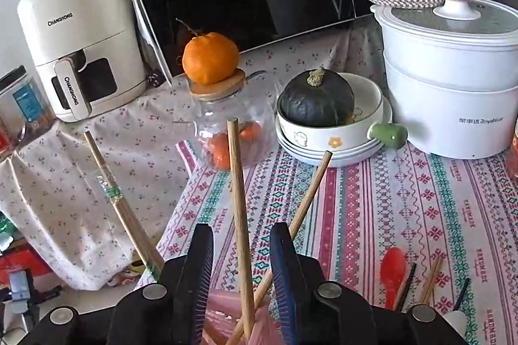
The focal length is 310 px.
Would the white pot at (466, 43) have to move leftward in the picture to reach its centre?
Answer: Yes.
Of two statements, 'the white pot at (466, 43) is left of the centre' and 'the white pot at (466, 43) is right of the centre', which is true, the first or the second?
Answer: The second.
